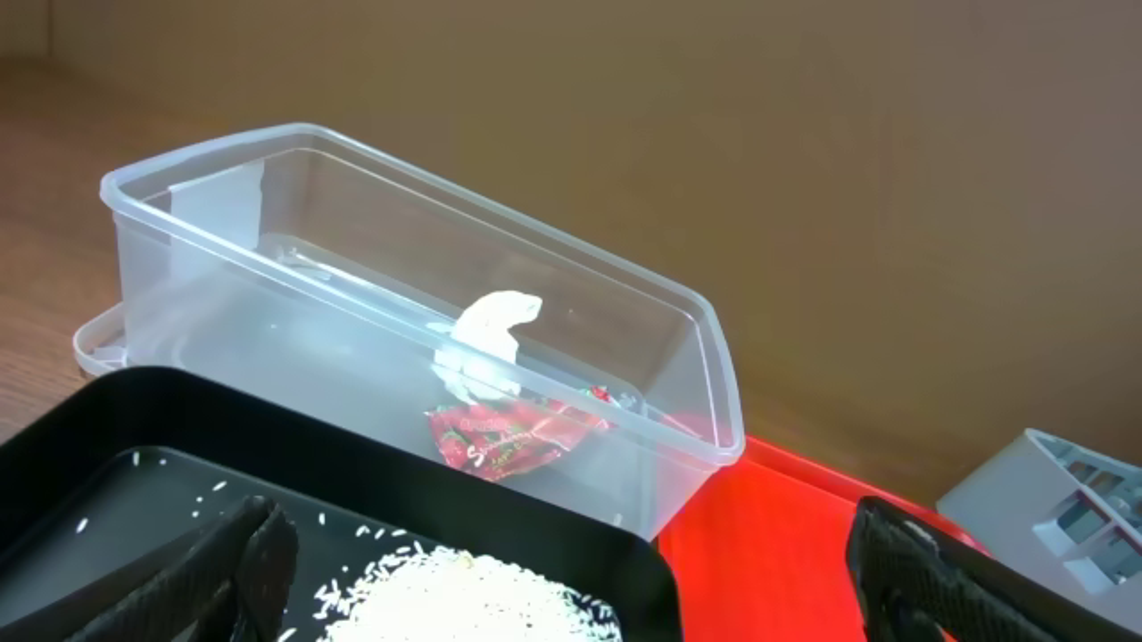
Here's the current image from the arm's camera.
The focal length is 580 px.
Along the viewing direction, how far away is the white tissue at pixel (505, 309)?
Answer:
380 mm.
how long the red wrapper at pixel (502, 439) in real life
Answer:
73 mm.
distance from camera to the red wrapper at pixel (502, 439)?
Answer:
276 mm.
